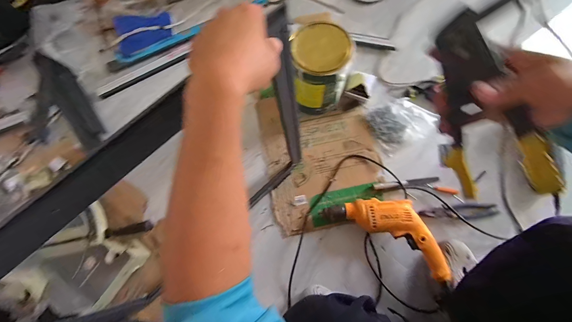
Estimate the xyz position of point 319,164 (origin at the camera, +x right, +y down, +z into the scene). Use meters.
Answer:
(0.101, 0.011, 0.736)

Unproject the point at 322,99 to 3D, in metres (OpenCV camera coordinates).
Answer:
(0.104, -0.173, 0.693)

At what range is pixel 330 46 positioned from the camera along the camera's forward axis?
59.1 cm

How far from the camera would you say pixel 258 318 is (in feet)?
0.660

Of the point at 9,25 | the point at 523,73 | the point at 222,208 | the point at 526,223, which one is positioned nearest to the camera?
the point at 222,208

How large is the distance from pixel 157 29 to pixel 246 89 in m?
0.934

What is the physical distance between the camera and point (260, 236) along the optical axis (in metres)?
0.684

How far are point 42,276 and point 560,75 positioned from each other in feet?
3.123

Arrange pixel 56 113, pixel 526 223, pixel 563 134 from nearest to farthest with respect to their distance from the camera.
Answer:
pixel 563 134 < pixel 526 223 < pixel 56 113

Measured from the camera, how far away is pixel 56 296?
55.0cm

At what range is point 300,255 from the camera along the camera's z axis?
0.650 m

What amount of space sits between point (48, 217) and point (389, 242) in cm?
68.2

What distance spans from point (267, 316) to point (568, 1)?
231.0 centimetres

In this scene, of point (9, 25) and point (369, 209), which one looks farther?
point (9, 25)

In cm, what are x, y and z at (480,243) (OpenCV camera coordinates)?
(51.2, 21.6, 64.3)

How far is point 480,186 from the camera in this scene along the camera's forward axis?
28.01 inches

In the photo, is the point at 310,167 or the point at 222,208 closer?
the point at 222,208

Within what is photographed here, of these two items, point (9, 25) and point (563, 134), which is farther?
point (9, 25)

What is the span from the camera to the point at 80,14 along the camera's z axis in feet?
2.949

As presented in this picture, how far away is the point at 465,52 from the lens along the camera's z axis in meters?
0.224

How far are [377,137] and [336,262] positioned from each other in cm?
38.2

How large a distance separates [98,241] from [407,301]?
80.3 centimetres

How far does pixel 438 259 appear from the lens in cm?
58.6
